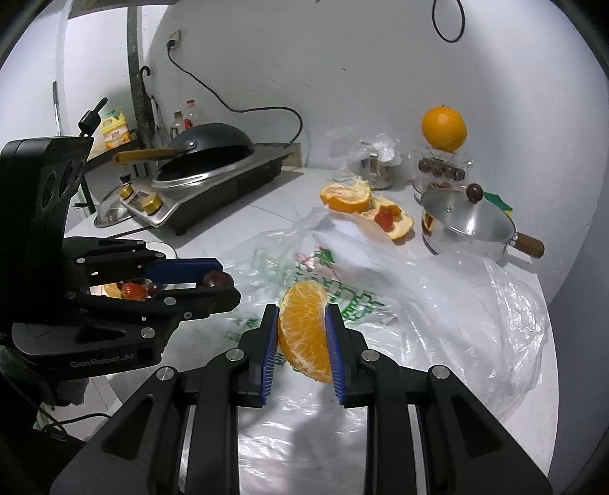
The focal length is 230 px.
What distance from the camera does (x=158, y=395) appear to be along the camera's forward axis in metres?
0.053

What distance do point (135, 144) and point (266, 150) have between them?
83.5cm

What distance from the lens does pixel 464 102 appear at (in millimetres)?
368

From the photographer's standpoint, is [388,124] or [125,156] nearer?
[125,156]

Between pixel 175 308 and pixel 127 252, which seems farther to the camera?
pixel 127 252

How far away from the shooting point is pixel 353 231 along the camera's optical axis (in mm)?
228

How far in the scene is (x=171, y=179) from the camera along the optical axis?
0.435 metres

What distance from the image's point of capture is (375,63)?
424 mm

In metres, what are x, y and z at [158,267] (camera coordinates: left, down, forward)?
(0.099, 0.013, 0.140)

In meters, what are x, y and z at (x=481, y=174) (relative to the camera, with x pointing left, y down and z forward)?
(-0.453, -0.187, 0.440)

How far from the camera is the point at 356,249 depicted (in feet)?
0.733

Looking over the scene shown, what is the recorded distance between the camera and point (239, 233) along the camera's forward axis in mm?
405

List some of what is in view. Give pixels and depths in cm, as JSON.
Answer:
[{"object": "cherry", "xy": [217, 280], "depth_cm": 15.3}, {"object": "orange segment", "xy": [306, 335], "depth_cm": 10.9}]

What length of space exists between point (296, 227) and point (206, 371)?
0.199 metres

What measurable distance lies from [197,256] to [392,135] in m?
0.528

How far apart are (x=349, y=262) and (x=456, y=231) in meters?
0.168

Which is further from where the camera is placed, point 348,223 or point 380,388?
point 348,223

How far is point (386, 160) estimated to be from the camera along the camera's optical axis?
1.473ft
